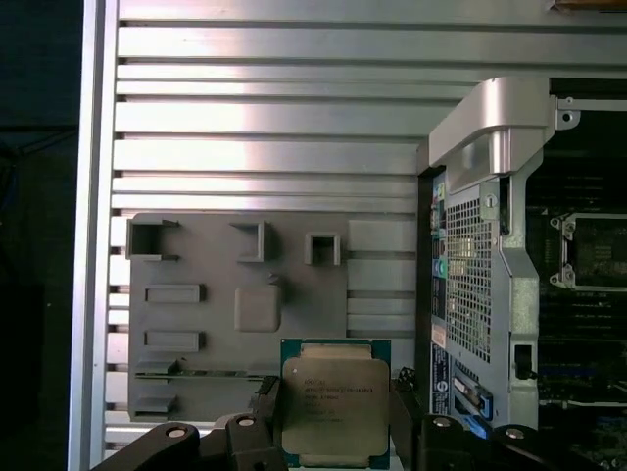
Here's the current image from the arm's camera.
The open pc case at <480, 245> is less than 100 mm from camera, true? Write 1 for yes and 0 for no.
0
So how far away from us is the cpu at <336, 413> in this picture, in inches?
I'd say 6.1 in.
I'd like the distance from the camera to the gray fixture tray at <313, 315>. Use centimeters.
Its depth is about 38.9 cm.
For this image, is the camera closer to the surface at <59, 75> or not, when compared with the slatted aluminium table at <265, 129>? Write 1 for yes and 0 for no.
0
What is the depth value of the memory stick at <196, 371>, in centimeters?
That's 37.8 cm.
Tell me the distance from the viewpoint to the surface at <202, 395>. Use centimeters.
About 38.6 cm from the camera.
